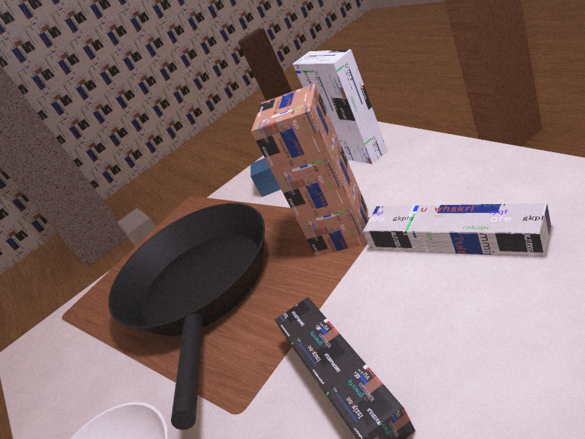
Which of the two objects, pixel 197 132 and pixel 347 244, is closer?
pixel 347 244

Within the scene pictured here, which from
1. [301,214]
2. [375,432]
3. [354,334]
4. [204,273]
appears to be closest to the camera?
[375,432]

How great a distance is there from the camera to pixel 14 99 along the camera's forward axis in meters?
2.43

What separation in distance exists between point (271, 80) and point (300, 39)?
2.30m

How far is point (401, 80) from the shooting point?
10.068 feet

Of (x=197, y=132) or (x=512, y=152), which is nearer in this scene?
(x=512, y=152)

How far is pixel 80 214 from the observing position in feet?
8.98

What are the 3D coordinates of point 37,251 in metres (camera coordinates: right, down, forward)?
(-1.607, 0.201, 3.294)

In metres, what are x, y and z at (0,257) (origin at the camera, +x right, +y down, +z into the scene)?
(-1.803, 0.232, 3.222)

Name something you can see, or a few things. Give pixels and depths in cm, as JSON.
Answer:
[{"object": "box", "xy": [344, 375], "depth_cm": 46.7}, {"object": "pan", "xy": [188, 283], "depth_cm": 74.3}]

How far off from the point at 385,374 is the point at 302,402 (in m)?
0.09

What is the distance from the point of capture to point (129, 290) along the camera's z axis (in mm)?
752

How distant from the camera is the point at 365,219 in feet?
2.21

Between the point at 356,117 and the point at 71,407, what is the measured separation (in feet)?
1.77

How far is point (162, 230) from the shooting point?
812 millimetres

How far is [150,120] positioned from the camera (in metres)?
3.56

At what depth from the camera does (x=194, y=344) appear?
22.02 inches

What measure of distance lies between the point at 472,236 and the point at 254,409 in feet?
0.94
